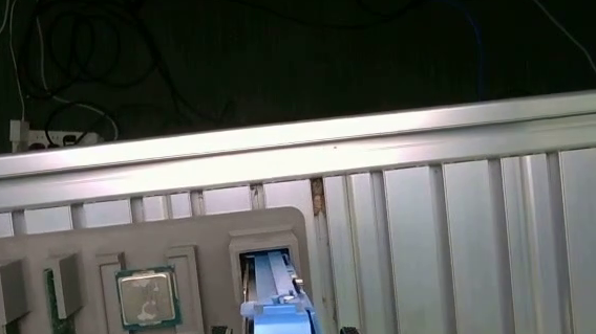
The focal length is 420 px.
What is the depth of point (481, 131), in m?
0.275
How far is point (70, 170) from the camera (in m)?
0.273
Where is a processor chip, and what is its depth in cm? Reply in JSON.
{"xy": [148, 298], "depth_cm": 25.5}
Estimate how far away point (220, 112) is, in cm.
110.4
